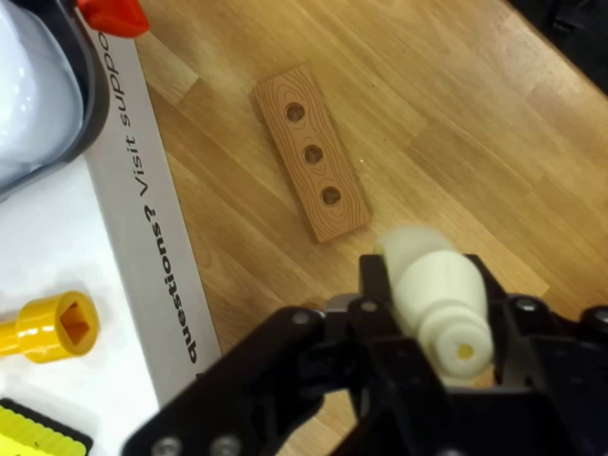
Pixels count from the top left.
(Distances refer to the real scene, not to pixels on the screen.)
distance between the spot at pixel (398, 316) and the spot at pixel (247, 406): 59 mm
distance between the spot at pixel (381, 356) and the spot at pixel (116, 353): 176 mm
distance between the spot at pixel (457, 49) and the spot at pixel (137, 104): 213 mm
sensor-to-spot at pixel (398, 316) distance: 135 mm
closest between the spot at pixel (247, 406) and the spot at pixel (137, 104): the spot at pixel (247, 406)
the spot at pixel (116, 353) depth: 232 mm
the spot at pixel (457, 49)-the spot at pixel (381, 356) closer to camera: the spot at pixel (381, 356)
camera depth of the spot at pixel (345, 41): 312 mm
